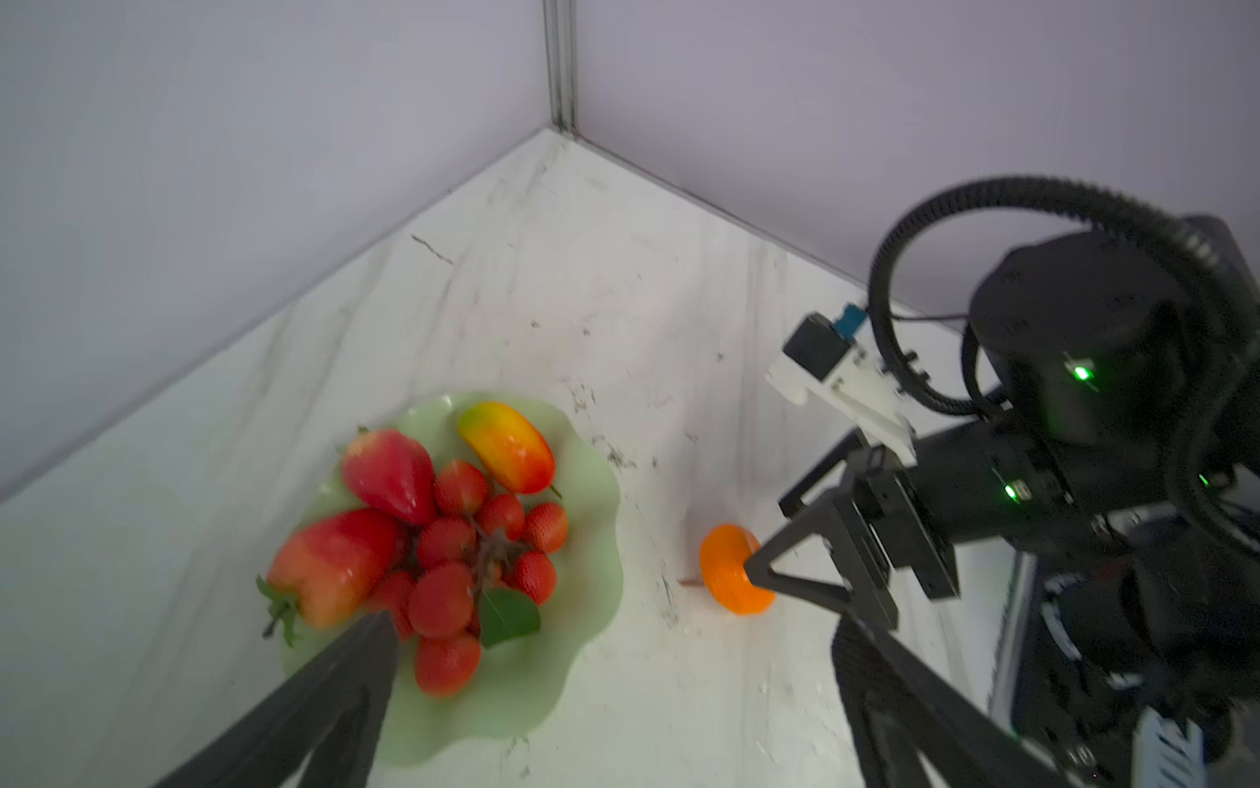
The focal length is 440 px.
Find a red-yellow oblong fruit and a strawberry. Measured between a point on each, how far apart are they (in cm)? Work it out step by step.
Red-yellow oblong fruit: at (514, 452), depth: about 32.2 cm
Strawberry: at (387, 466), depth: about 30.0 cm
Difference across the image: about 8.1 cm
Depth difference = 32.2 - 30.0 = 2.2 cm
Distance = sqrt(difference across the image^2 + depth difference^2) = sqrt(8.1^2 + 2.2^2) = 8.4 cm
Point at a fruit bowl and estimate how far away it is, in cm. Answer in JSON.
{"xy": [509, 696], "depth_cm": 27.3}
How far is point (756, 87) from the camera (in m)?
0.533
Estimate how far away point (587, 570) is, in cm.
32.0
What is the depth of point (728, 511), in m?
0.388
